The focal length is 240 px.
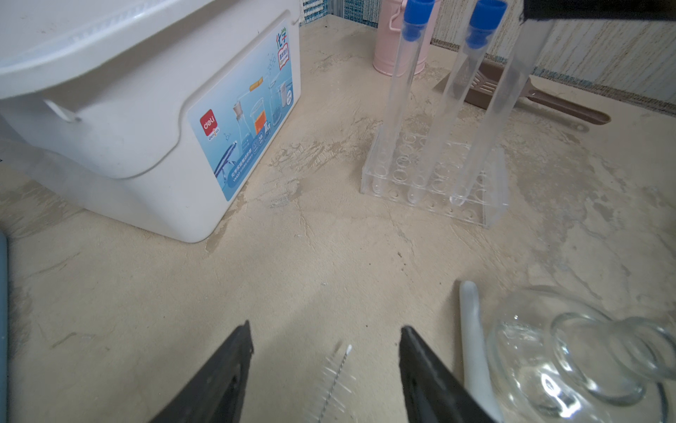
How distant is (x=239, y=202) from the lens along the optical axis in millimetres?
268

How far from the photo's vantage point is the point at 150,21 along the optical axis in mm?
118

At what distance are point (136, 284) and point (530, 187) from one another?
16.37 inches

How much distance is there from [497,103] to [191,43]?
20.3 cm

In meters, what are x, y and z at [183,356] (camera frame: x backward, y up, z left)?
(-0.184, -0.111, 0.109)

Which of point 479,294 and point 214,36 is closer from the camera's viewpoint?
point 214,36

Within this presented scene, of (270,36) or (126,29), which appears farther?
(270,36)

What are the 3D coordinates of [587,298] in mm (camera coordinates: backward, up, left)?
(-196, -73, -218)

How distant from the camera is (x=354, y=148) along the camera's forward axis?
0.312 meters

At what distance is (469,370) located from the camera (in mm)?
160

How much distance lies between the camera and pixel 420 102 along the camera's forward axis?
367 millimetres

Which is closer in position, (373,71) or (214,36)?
(214,36)

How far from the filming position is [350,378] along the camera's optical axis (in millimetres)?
172

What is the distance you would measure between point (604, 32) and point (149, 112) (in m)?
0.612

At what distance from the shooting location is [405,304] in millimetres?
199

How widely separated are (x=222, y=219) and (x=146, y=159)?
11.5 cm

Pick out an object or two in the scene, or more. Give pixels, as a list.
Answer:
- clear glass flask (570, 359)
- thin wire brush (338, 374)

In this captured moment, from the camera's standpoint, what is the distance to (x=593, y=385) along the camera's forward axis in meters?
0.116
